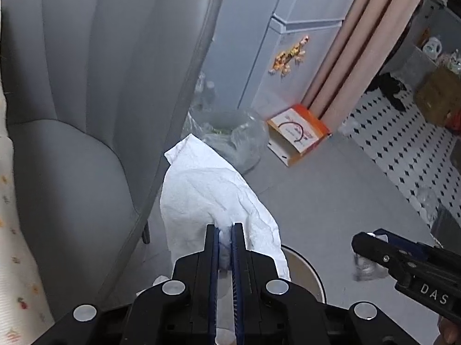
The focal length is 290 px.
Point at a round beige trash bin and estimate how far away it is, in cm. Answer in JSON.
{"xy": [303, 274], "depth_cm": 52.0}
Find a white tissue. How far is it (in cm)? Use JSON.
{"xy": [204, 191], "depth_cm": 12.8}
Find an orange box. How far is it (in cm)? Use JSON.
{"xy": [295, 130], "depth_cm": 120.8}
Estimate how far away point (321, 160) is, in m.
1.296
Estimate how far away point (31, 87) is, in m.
0.475
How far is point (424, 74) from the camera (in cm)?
208.9
